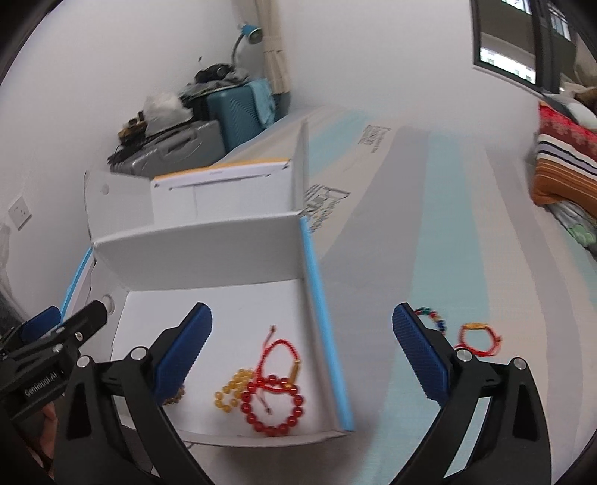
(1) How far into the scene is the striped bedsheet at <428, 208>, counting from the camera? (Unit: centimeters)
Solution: Around 48.6 centimeters
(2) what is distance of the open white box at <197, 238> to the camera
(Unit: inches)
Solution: Around 10.6 inches
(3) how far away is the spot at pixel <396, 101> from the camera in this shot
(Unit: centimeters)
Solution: Around 89.7 centimeters
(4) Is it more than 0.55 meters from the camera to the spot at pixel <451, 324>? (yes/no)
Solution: No
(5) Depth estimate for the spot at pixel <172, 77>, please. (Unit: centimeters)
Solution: Around 71.4 centimeters
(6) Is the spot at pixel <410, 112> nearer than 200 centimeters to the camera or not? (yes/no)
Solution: Yes
